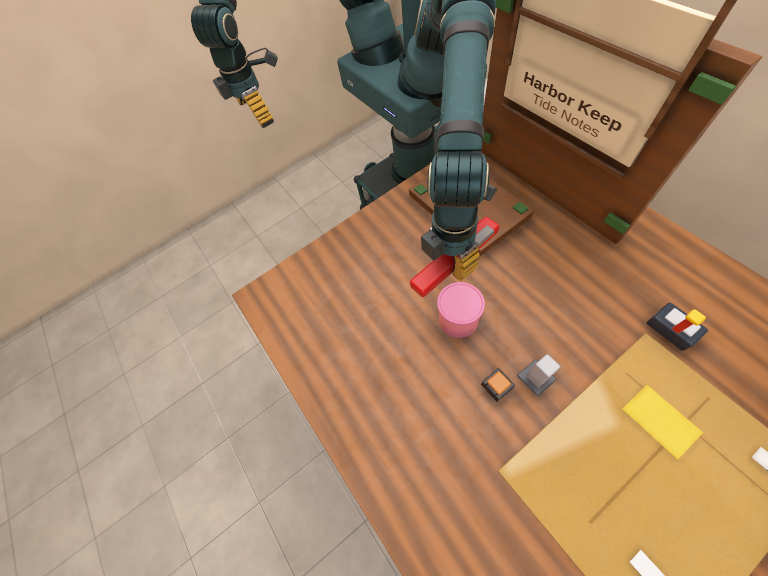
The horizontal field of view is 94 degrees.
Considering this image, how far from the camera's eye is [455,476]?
0.73 meters

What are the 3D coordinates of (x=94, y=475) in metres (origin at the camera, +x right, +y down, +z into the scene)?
(-1.239, 0.802, 1.540)

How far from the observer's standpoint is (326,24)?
6.096 ft

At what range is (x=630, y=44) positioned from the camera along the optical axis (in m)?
0.64

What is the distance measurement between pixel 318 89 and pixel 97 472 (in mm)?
2180

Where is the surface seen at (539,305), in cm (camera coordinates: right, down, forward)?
(38.0, 4.3, 88.1)

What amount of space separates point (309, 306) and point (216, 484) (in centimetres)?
102.6

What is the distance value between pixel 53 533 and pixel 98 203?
4.741 feet

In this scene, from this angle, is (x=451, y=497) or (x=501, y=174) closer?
(x=451, y=497)

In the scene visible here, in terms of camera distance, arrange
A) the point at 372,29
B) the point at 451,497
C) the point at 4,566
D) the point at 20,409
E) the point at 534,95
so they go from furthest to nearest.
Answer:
the point at 20,409
the point at 4,566
the point at 372,29
the point at 534,95
the point at 451,497

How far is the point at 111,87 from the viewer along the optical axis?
1.50 m

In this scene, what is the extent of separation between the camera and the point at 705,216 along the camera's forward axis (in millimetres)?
1332

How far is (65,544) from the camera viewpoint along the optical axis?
142.6cm

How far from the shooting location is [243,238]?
2.07 m

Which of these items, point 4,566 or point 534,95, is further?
point 4,566

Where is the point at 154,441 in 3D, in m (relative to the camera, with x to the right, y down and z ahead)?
(-1.006, 0.673, 1.578)

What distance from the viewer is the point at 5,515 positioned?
1.51 m

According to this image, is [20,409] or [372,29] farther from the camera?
[20,409]

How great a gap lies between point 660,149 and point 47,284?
260.6 cm

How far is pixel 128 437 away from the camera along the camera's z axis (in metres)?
1.60

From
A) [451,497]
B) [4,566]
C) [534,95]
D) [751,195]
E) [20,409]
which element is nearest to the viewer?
[451,497]

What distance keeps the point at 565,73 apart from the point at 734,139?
80.1cm

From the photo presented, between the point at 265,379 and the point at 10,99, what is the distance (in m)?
1.45
